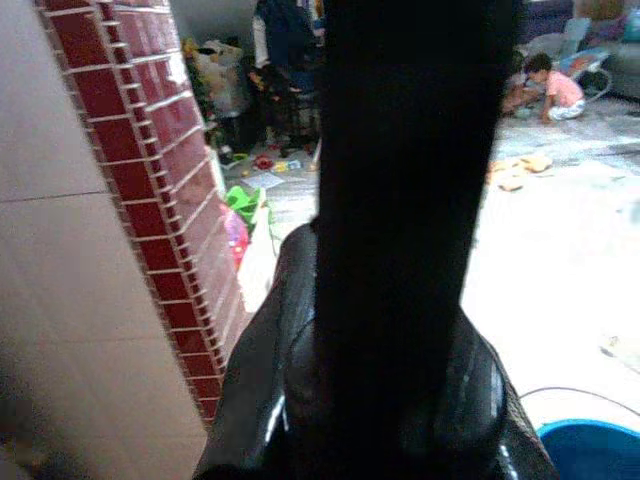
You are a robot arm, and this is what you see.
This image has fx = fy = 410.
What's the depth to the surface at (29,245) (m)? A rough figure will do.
0.56 m

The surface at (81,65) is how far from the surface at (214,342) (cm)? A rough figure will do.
39 cm

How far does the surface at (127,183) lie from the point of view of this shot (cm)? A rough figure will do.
49 cm

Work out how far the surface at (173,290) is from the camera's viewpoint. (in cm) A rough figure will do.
56 cm

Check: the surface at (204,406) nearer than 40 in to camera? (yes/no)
Yes

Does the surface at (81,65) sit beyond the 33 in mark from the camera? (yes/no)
No

